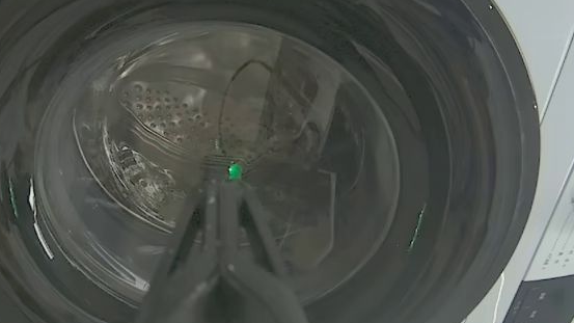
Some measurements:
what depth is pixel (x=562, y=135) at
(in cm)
45.7 centimetres from the camera.

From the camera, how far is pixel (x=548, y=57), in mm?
I'd say 418 millimetres.

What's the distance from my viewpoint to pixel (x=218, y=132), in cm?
It's 46.0 centimetres away.

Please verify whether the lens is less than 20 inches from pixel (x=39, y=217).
yep

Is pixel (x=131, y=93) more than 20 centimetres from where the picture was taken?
yep

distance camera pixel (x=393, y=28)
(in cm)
Maybe 34.1 centimetres.

